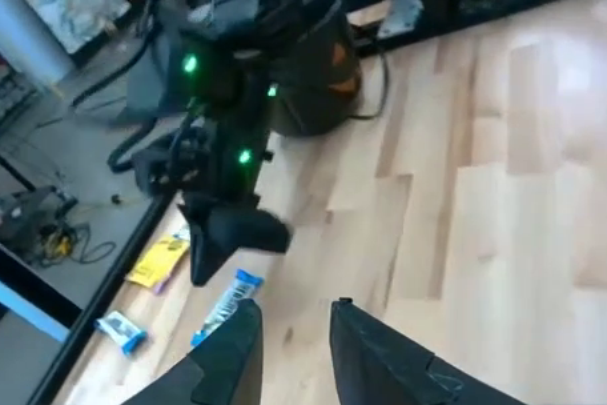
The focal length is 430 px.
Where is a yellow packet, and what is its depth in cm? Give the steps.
Location: (157, 261)
Edge pixels: (142, 284), (179, 235)
Span in pixels = √((179 − 142)² + (284 − 235)²) = 61 px
Physical span ≈ 8.0 cm
Depth = focal length × physical span / span in pixels = 430 × 8.0 / 61 = 56.4 cm
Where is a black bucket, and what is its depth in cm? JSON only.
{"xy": [317, 72], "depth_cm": 51.0}
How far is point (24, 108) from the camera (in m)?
5.373
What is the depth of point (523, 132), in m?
0.416
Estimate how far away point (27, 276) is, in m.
1.681
